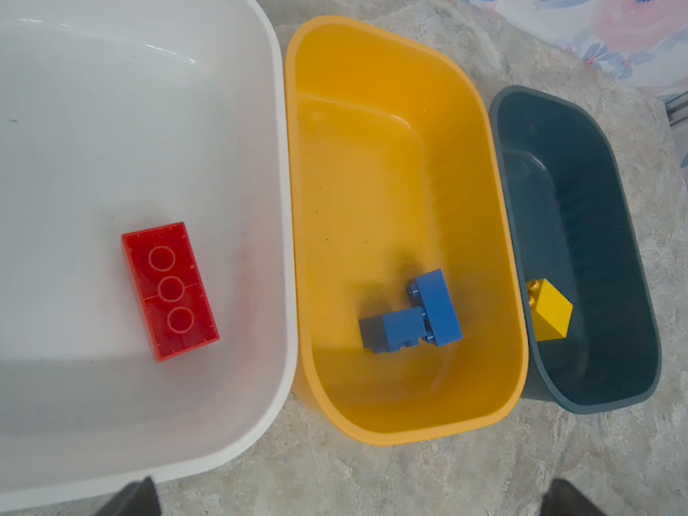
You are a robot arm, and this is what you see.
**Question:** In this image, which is closer: the sorted yellow brick located at <547, 306> or the red brick located at <171, 291>?
**Answer:** the red brick

**Question:** Estimate how far from the lens the yellow-orange tub located at <344, 102> is.
**Answer:** 33.4 cm

**Question:** How far away does point <48, 109> sit from the point where this was shot?
**Answer:** 23.7 cm

**Question:** The teal tub located at <572, 200> — depth?
**Answer:** 42.2 cm

**Question:** Distance of point <42, 282> from camera < 40 cm?
**Answer:** yep

**Question:** How much is the distance from the teal tub located at <572, 200> to point <289, 246>?
**Answer:** 33.3 cm

**Question:** what depth is point <298, 73> at
**Answer:** 29.2 cm

**Question:** How far does point <208, 211> lie from the point of view of this shot?
**Answer:** 26.4 cm

